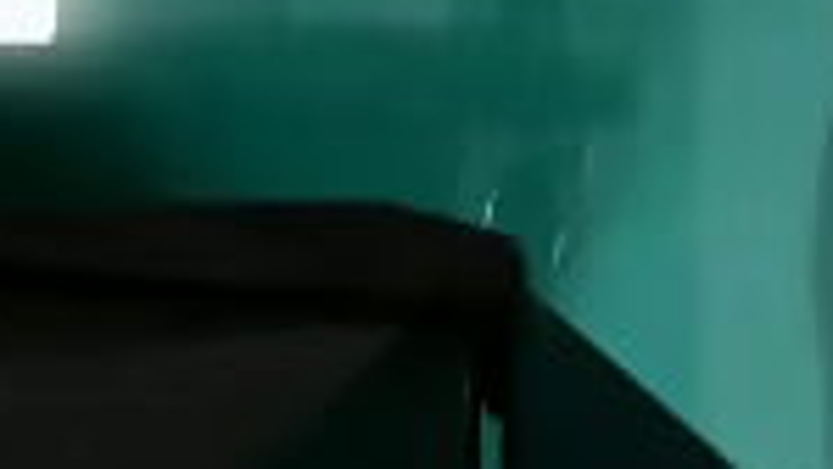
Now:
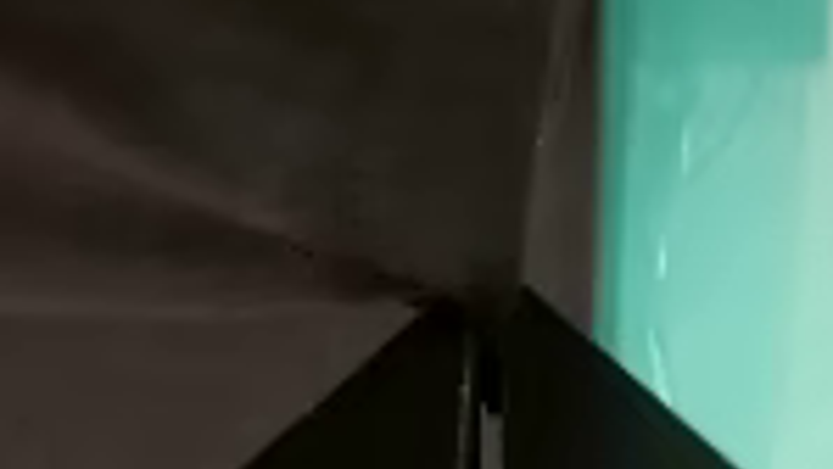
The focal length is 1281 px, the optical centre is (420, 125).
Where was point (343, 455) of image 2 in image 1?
on the gripper
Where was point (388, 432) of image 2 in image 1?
on the gripper
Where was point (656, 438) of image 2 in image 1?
on the gripper
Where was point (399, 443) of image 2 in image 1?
on the gripper
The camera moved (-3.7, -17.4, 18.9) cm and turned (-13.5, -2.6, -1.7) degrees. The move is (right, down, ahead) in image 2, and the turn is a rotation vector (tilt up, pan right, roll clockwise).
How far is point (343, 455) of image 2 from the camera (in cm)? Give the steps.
Match in image 1: it moves with the camera, so can't triangulate
Depth ≈ 11.5 cm
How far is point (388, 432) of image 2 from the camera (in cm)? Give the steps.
Match in image 1: it moves with the camera, so can't triangulate
Depth ≈ 12.0 cm
